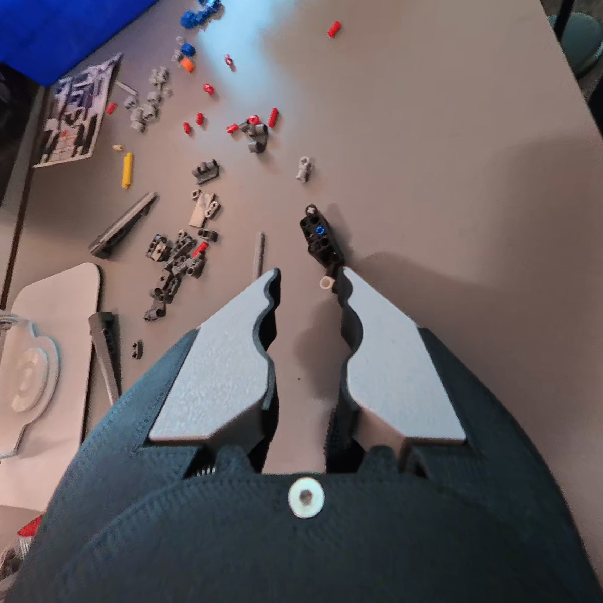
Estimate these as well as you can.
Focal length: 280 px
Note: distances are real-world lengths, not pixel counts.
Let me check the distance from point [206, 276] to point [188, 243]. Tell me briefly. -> The estimated distance from point [188, 243] to point [206, 276] is 3 cm.
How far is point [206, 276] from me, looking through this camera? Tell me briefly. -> The camera sees point [206, 276] at a depth of 23 cm.
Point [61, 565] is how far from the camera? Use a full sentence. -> From where the picture was taken, point [61, 565] is about 5 cm away.
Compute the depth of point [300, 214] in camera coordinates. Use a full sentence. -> The estimated depth of point [300, 214] from the camera is 20 cm.
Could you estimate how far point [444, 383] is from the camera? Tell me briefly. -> The depth of point [444, 383] is 7 cm.
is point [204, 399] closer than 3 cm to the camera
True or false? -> False.
